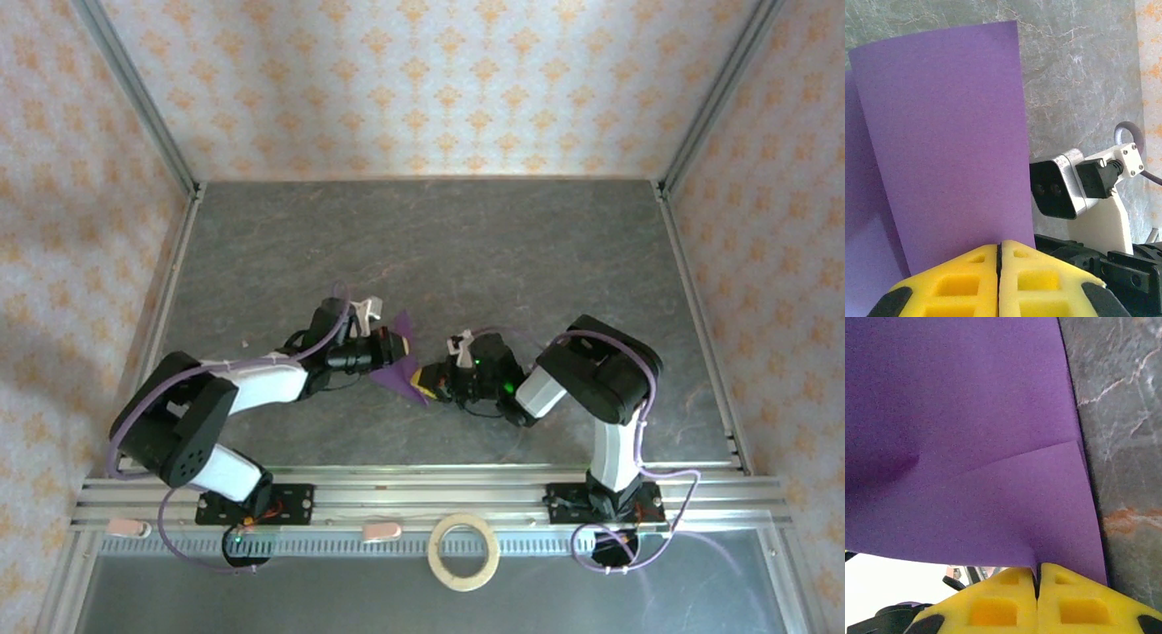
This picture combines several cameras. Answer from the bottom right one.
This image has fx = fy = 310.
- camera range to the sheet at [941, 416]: 94 millimeters
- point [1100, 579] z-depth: 84 millimeters
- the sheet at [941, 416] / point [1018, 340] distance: 31 millimeters
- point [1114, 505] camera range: 74 millimeters
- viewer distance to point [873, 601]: 664 millimeters
